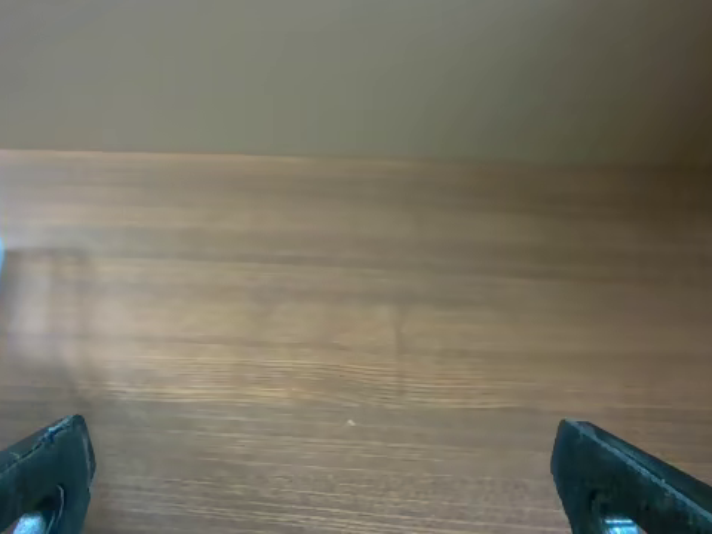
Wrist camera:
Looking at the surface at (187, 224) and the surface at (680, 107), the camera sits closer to the surface at (187, 224).
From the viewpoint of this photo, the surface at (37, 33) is 51 centimetres away.
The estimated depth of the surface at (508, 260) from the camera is 45 centimetres.
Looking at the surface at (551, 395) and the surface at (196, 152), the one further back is the surface at (196, 152).
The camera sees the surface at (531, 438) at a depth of 30 centimetres.
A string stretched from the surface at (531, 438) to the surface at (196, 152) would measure 50 centimetres.
